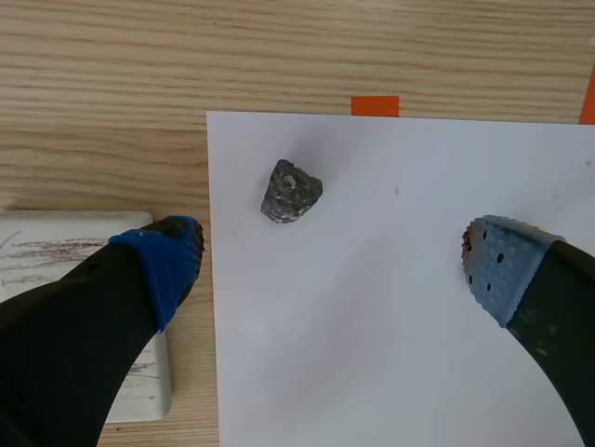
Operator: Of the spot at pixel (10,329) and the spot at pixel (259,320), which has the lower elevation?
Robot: the spot at pixel (259,320)
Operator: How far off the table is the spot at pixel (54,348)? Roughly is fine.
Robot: 96 mm
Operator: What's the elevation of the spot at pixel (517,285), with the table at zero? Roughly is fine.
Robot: 79 mm
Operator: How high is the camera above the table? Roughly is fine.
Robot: 154 mm
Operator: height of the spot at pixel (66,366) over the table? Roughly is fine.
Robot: 95 mm
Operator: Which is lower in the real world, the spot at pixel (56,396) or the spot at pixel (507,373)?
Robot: the spot at pixel (507,373)
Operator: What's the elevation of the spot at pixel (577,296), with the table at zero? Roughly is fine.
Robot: 95 mm
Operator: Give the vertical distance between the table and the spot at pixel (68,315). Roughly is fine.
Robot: 92 mm
